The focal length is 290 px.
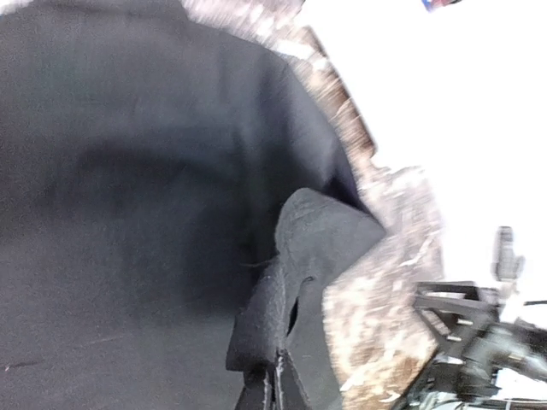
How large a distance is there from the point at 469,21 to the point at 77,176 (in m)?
0.759

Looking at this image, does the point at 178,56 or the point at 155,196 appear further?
the point at 178,56

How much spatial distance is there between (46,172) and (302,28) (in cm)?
39.3

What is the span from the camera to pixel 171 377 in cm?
20.4

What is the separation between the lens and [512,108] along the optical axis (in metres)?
0.438

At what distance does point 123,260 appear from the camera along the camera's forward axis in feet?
0.666

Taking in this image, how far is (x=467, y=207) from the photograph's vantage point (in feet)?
1.823

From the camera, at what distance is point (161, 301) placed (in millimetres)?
214

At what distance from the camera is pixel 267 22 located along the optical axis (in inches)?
13.58

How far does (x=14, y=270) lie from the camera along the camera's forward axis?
0.152 m

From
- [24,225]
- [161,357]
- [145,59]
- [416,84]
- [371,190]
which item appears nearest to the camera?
[24,225]

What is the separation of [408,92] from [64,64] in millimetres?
379

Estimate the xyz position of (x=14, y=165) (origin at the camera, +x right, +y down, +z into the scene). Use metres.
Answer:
(-0.188, -0.031, 0.161)

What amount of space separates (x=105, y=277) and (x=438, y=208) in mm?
631

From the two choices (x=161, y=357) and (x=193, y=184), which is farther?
(x=193, y=184)

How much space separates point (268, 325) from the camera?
0.330 ft

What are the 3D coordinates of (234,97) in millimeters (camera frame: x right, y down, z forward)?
(-32, -110, 282)

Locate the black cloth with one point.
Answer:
(300, 256)
